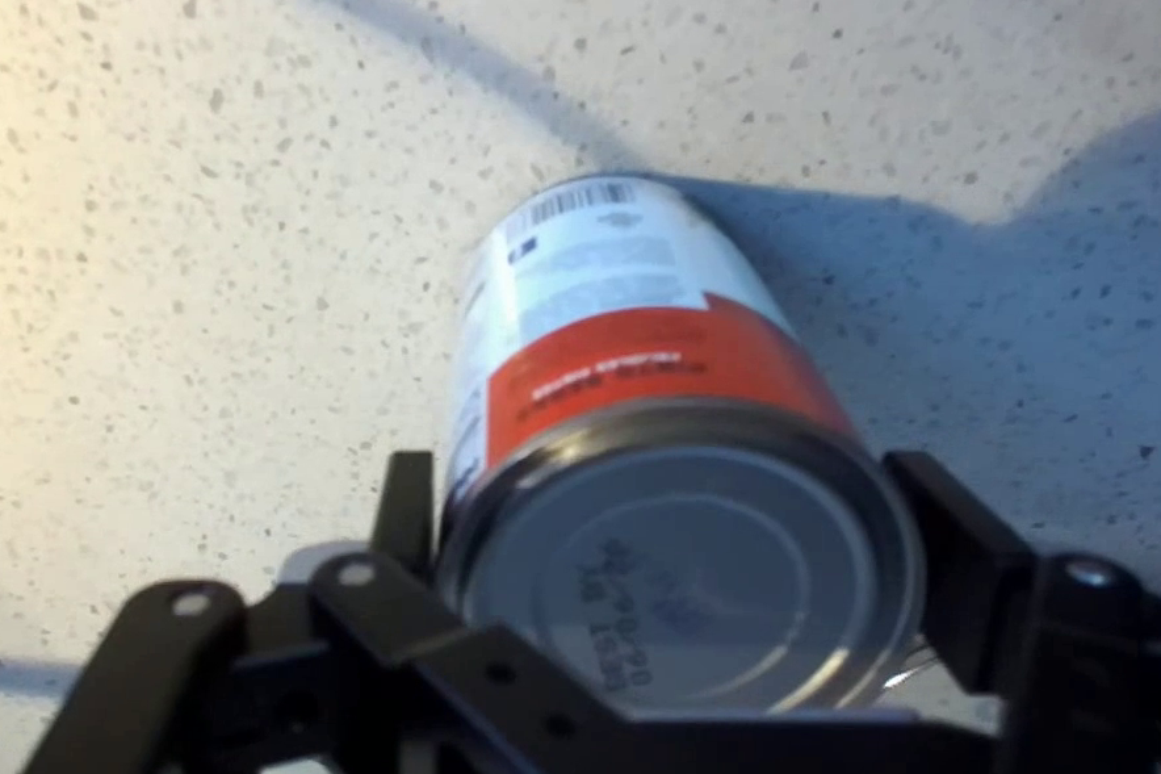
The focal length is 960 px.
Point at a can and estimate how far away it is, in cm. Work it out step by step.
Position in the image: (678, 527)
Endpoints: (454, 428), (880, 469)
Size in pixels = √((880 − 454)² + (469 − 428)²) = 428 px
Real size ≈ 6.4 cm
Depth = focal length × real size ÷ size in pixels = 960 × 6.4 ÷ 428 = 14.4 cm
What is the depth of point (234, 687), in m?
0.11
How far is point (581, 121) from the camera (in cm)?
22.3
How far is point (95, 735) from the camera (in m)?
0.09
